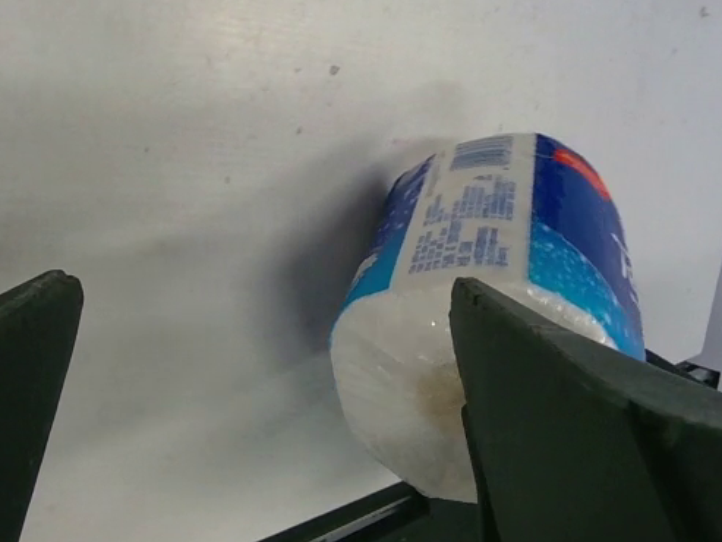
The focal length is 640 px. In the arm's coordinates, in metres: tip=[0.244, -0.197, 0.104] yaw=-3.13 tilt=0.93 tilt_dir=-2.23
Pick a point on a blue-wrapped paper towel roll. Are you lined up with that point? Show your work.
Blue-wrapped paper towel roll: at (500, 216)
Going straight down, the gripper lands at: (98, 221)
Offset right in the image ≈ 0.109 m
Offset up in the image ≈ 0.003 m
Image right, in the arm's axes = (cos(yaw), sin(yaw)) = (cos(-3.13), sin(-3.13)) = (-1.000, -0.012)
Image up, in the arm's axes = (-sin(yaw), cos(yaw)) = (0.012, -1.000)
Move = offset right × image right + offset up × image up = 0.109 × (-1.000, -0.012) + 0.003 × (0.012, -1.000) = (-0.109, -0.004) m
Goal = tip + move = (0.244, -0.197) + (-0.109, -0.004) = (0.135, -0.201) m
Distance to move = √((-0.109)² + (-0.004)²) = 0.109 m
Lined up (within 0.02 m)? 0.109 ≥ 0.02, so no
